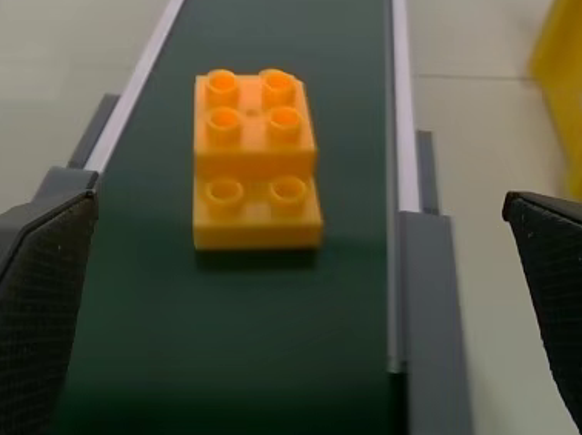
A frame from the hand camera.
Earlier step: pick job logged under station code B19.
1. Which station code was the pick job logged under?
Station code B19
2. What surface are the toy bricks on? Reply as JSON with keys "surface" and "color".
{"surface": "conveyor-style belt", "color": "dark green"}
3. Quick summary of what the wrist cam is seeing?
Orange toy bricks joined together sit on a dark green belt with light rails, with black gripper fingers at the left and right edges.
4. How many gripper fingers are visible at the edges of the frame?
Two gripper fingers are visible.
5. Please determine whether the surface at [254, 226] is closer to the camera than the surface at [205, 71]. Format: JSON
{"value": true}
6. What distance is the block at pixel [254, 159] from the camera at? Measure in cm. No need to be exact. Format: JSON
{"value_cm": 15}
